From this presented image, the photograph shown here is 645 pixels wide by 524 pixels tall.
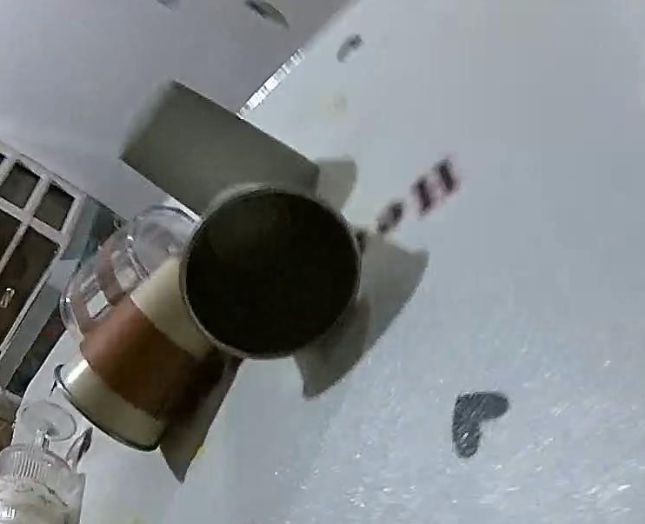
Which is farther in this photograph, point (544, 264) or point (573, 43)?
point (573, 43)

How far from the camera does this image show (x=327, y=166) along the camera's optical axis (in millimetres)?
423

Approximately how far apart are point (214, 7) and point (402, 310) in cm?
105.1

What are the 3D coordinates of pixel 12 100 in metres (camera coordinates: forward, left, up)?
(1.218, 0.639, 0.369)

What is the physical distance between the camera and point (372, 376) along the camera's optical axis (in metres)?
0.269

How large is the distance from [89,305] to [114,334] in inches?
5.00

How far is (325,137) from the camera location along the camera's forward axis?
0.453 metres

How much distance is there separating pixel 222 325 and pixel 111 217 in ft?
3.880

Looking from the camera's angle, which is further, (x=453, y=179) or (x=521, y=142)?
(x=453, y=179)

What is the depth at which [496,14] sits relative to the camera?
1.200 feet

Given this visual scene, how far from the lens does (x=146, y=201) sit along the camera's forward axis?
141.0 centimetres

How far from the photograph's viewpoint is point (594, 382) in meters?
0.184

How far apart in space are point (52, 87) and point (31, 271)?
377mm

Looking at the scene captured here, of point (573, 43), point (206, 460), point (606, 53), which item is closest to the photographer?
point (606, 53)

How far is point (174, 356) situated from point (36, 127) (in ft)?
3.600

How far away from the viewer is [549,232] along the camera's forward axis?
234 mm

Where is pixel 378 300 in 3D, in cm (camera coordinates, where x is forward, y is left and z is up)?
(29.5, -2.6, -1.7)

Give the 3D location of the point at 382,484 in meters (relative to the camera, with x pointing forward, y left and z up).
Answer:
(0.230, -0.022, -0.083)

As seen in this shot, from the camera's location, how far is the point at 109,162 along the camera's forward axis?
1.341 meters

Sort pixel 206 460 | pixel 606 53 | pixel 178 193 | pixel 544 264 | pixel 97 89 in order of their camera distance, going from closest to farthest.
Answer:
pixel 544 264, pixel 606 53, pixel 206 460, pixel 178 193, pixel 97 89

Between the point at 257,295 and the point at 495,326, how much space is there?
119 mm

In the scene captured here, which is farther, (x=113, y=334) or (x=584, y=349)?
(x=113, y=334)

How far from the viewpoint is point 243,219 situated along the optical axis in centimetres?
29.0
